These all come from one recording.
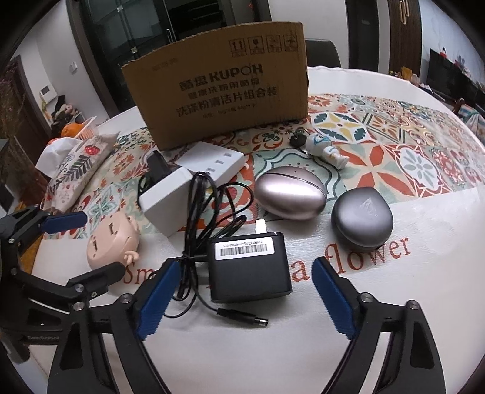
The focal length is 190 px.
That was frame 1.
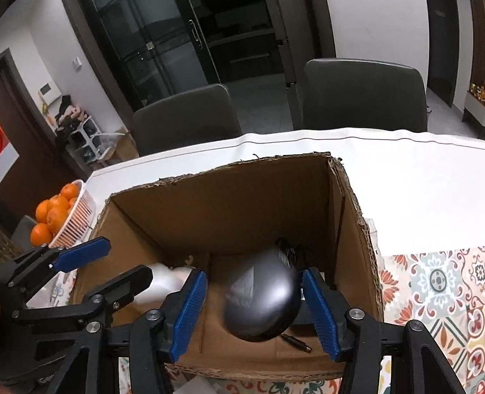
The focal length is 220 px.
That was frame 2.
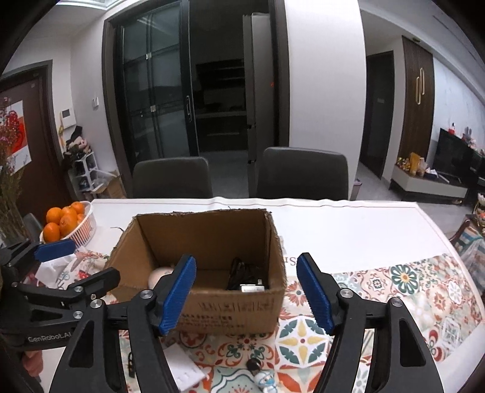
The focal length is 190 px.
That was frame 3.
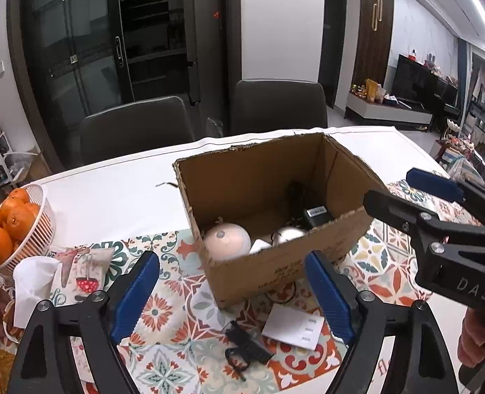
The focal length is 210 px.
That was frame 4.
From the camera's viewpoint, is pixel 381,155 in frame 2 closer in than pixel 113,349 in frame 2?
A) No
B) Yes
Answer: A
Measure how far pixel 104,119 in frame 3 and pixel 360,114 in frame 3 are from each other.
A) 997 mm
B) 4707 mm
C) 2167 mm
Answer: C
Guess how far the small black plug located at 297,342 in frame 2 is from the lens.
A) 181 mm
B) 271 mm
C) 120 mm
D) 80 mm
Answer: A
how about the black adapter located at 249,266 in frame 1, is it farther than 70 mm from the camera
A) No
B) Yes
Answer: B
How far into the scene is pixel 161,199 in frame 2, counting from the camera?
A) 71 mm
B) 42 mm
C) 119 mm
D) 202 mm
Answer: D
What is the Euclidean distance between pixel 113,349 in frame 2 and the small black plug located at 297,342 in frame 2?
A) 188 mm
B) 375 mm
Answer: A
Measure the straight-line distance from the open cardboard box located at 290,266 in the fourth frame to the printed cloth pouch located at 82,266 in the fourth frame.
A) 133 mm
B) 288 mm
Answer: B
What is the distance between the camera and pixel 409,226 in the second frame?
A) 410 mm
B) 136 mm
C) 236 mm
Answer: C
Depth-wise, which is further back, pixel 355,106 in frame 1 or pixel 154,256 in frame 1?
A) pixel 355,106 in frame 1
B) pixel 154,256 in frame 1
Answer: A
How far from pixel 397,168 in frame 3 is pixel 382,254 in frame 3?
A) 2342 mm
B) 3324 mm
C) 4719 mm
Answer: A
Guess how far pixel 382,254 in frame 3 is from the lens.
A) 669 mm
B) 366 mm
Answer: B
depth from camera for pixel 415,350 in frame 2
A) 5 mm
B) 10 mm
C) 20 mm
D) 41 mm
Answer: D
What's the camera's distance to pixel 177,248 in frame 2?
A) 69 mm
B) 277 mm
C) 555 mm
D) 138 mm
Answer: B
